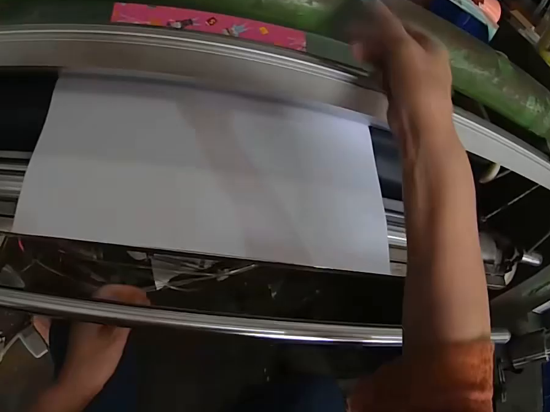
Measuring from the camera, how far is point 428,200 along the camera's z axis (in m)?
0.26

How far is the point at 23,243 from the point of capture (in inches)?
34.66

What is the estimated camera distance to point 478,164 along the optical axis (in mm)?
648

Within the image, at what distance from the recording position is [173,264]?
1014mm

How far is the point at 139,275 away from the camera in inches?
37.62

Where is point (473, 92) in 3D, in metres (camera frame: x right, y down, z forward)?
(0.253, -0.141, 0.403)

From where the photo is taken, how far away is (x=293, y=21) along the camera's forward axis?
0.33 m

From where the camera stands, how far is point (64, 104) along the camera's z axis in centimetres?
43.1

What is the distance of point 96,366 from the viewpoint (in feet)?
1.01

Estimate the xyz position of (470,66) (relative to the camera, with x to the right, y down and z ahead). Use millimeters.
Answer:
(239, -163, 379)

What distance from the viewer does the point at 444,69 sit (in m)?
0.26
